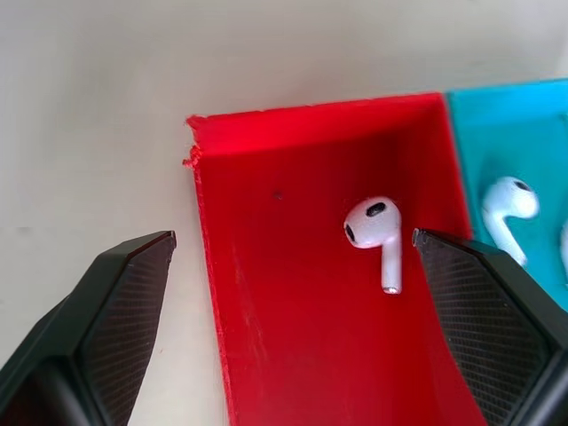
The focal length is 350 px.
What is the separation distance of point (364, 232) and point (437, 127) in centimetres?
4.5

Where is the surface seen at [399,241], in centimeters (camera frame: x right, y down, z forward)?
(4.7, 1.1, 13.5)

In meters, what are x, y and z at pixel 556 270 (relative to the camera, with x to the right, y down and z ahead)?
(0.123, 0.026, 0.154)

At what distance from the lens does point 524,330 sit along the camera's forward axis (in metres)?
0.060

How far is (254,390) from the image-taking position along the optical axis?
0.138 m

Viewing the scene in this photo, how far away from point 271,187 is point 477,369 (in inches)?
3.67

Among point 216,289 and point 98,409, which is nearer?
point 98,409

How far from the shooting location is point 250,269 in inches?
5.50

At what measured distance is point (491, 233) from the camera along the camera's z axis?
0.142 meters

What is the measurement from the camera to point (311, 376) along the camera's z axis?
0.140 m

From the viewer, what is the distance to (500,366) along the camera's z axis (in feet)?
0.216

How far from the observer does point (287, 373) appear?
0.456 feet

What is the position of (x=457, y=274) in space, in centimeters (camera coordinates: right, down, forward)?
(4.1, 1.4, 7.9)

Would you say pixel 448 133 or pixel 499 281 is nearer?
pixel 499 281

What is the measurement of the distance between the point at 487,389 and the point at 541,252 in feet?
0.374

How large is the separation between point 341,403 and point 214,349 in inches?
2.17

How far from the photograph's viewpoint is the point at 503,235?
0.462 ft

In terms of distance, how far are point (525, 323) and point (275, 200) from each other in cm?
9.6

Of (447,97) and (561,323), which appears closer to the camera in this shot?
(561,323)

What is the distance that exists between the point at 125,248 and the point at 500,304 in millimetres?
79

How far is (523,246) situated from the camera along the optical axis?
152 millimetres
